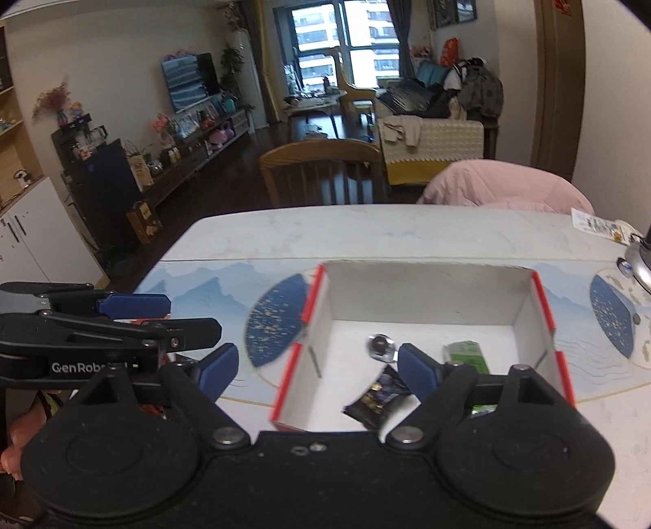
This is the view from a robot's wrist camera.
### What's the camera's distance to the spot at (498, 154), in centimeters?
174.5

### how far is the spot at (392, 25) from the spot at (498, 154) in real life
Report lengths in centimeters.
332.4

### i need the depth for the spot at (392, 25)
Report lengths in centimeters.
330.3

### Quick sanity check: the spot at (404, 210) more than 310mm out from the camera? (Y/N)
Y

